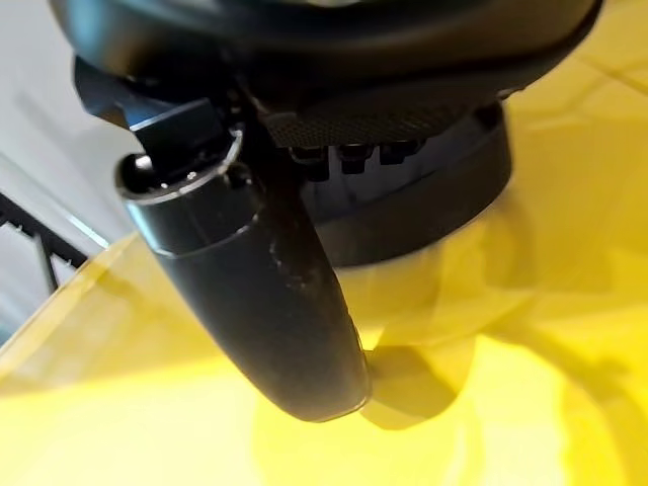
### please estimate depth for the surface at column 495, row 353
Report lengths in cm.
Around 11.4 centimetres.

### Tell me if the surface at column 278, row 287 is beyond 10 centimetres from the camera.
No.

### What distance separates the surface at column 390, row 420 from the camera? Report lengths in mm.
Around 112 millimetres.

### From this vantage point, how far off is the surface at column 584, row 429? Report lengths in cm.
Around 8.8 centimetres.

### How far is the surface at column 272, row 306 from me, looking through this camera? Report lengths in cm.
Around 6.8 centimetres.

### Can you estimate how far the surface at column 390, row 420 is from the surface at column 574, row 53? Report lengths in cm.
Around 28.0 centimetres.

